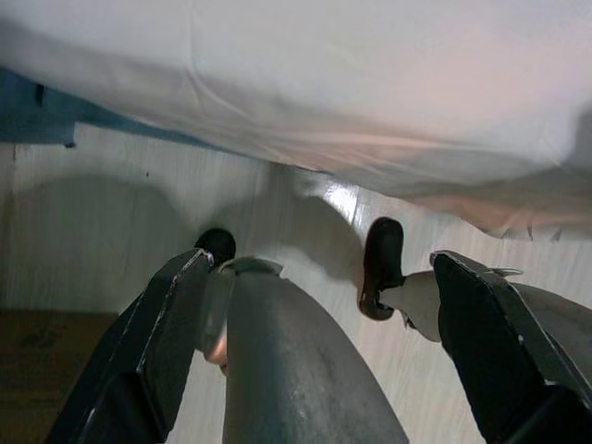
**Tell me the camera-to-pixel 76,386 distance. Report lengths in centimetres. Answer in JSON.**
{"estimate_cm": 6.5}

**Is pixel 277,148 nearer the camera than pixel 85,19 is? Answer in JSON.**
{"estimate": false}

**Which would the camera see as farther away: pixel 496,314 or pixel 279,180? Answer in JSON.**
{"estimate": "pixel 279,180"}

